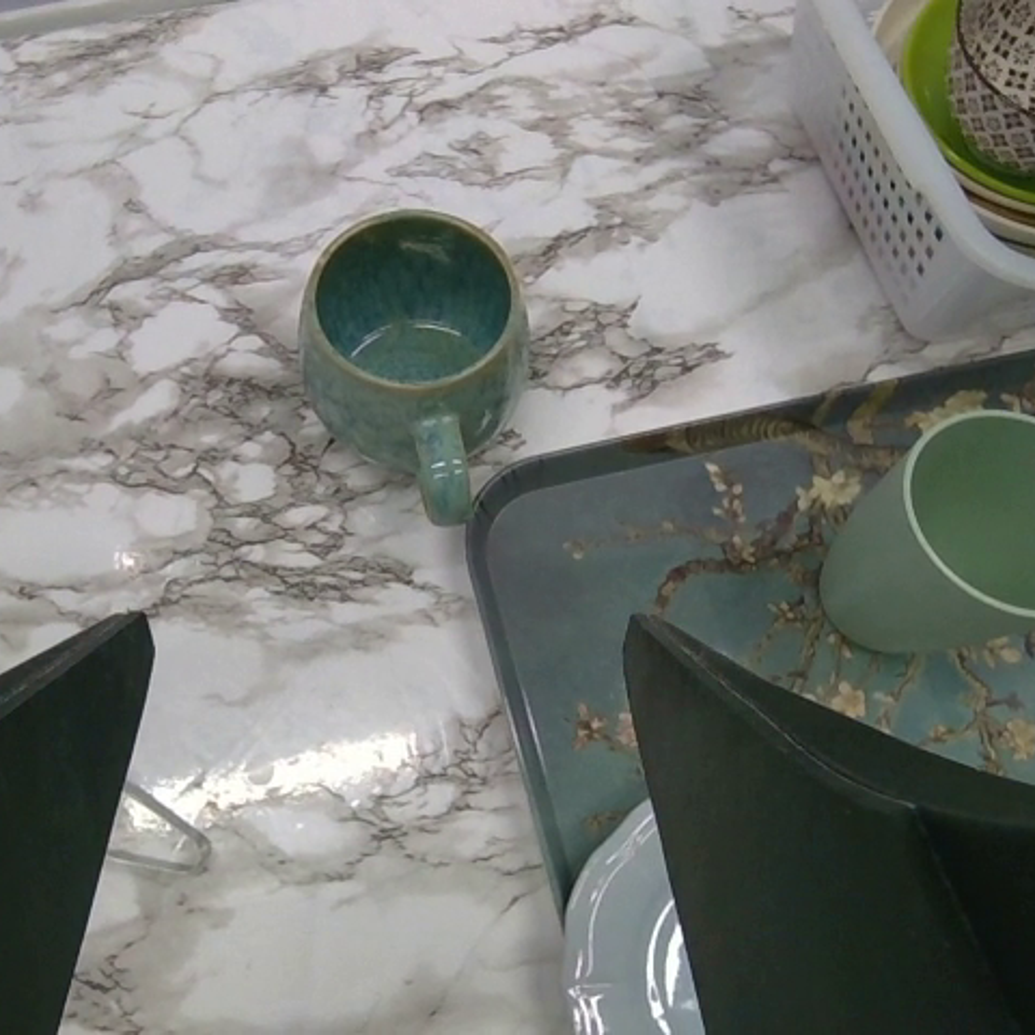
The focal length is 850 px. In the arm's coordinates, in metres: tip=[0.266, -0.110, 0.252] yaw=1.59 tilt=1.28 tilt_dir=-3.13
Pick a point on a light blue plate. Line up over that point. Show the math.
Light blue plate: pixel (628, 982)
Spot straight below the gripper: (410, 787)
Gap right in the picture: about 0.084 m
Gap up in the picture: about -0.075 m
Picture right, in the arm's axes = (cos(yaw), sin(yaw)) = (cos(1.59), sin(1.59)) = (-0.019, 1.000)
Picture up, in the arm's axes = (-sin(yaw), cos(yaw)) = (-1.000, -0.019)
Move = gap right * picture right + gap up * picture up = 0.084 * (-0.019, 1.000) + (-0.075) * (-1.000, -0.019) = (0.073, 0.085) m
New position = tip + move = (0.266, -0.110) + (0.073, 0.085) = (0.339, -0.025) m
Length of the move = sqrt(0.073^2 + 0.085^2) = 0.112 m
Lined up before the move (within 0.02 m)? 0.112 >= 0.02, so no
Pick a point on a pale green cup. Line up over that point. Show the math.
Pale green cup: pixel (973, 544)
Spot straight below the gripper: (410, 787)
Gap right in the picture: about 0.238 m
Gap up in the picture: about 0.089 m
Picture right, in the arm's axes = (cos(yaw), sin(yaw)) = (cos(1.59), sin(1.59)) = (-0.019, 1.000)
Picture up, in the arm's axes = (-sin(yaw), cos(yaw)) = (-1.000, -0.019)
Move = gap right * picture right + gap up * picture up = 0.238 * (-0.019, 1.000) + 0.089 * (-1.000, -0.019) = (-0.094, 0.236) m
New position = tip + move = (0.266, -0.110) + (-0.094, 0.236) = (0.172, 0.126) m
Length of the move = sqrt((-0.094)^2 + 0.236^2) = 0.254 m
Lined up before the move (within 0.02 m)? 0.254 >= 0.02, so no
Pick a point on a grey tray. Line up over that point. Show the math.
Grey tray: pixel (701, 527)
Spot straight below the gripper: (410, 787)
Gap right in the picture: about 0.139 m
Gap up in the picture: about 0.117 m
Picture right, in the arm's axes = (cos(yaw), sin(yaw)) = (cos(1.59), sin(1.59)) = (-0.019, 1.000)
Picture up, in the arm's axes = (-sin(yaw), cos(yaw)) = (-1.000, -0.019)
Move = gap right * picture right + gap up * picture up = 0.139 * (-0.019, 1.000) + 0.117 * (-1.000, -0.019) = (-0.120, 0.137) m
New position = tip + move = (0.266, -0.110) + (-0.120, 0.137) = (0.146, 0.027) m
Length of the move = sqrt((-0.120)^2 + 0.137^2) = 0.182 m
Lined up before the move (within 0.02 m)? 0.182 >= 0.02, so no
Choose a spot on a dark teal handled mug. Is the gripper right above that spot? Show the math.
Dark teal handled mug: pixel (412, 311)
Spot straight below the gripper: (410, 787)
Gap right in the picture: about 0.002 m
Gap up in the picture: about 0.230 m
Picture right, in the arm's axes = (cos(yaw), sin(yaw)) = (cos(1.59), sin(1.59)) = (-0.019, 1.000)
Picture up, in the arm's axes = (-sin(yaw), cos(yaw)) = (-1.000, -0.019)
Move = gap right * picture right + gap up * picture up = 0.002 * (-0.019, 1.000) + 0.230 * (-1.000, -0.019) = (-0.230, -0.002) m
New position = tip + move = (0.266, -0.110) + (-0.230, -0.002) = (0.036, -0.112) m
Length of the move = sqrt((-0.230)^2 + (-0.002)^2) = 0.230 m
Lined up (within 0.02 m)? 0.230 >= 0.02, so no
